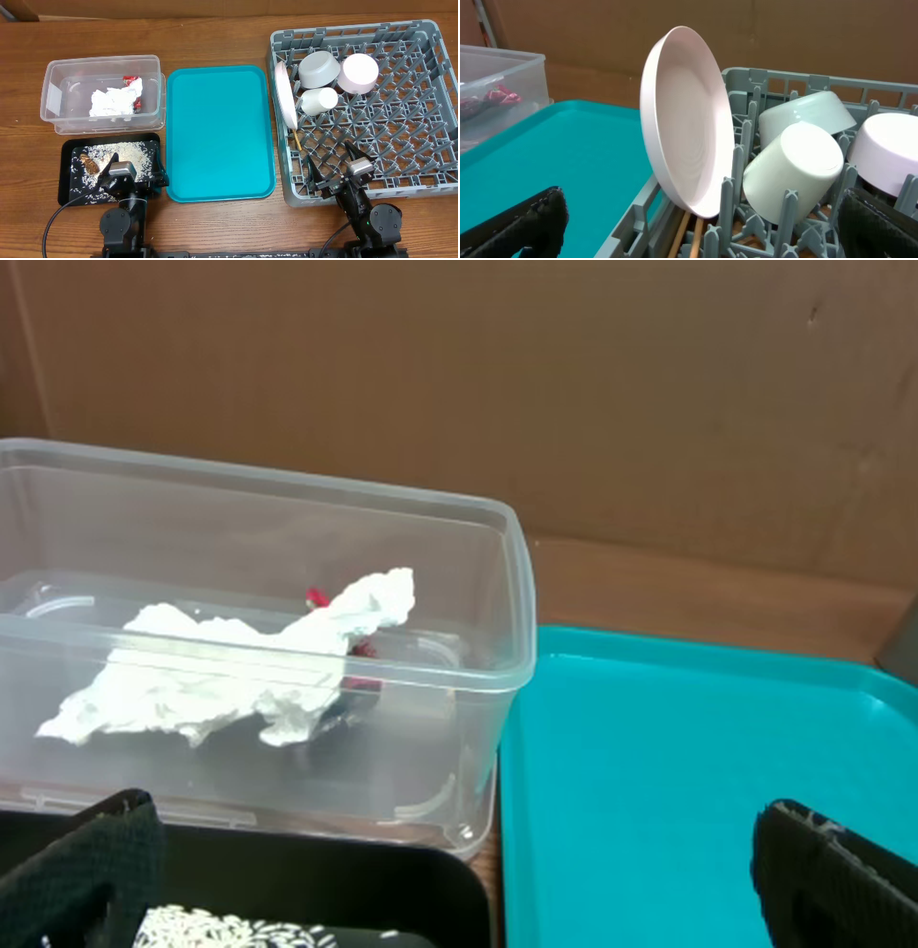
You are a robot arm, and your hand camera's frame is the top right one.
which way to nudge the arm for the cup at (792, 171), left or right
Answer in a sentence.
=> Aligning the TCP with the cup at (792, 171) requires a shift to the right.
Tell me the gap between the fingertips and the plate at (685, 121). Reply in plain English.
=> Straight-line range from the fingertips to the plate at (685, 121): 20.6 centimeters.
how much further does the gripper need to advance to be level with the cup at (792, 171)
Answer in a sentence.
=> The fingertips would come level with the cup at (792, 171) after a forward move of 11.5 centimeters.
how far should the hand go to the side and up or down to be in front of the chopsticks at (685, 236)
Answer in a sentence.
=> To face the chopsticks at (685, 236) head-on, the hand should translate 1.6 centimeters left and 16.7 centimeters down.
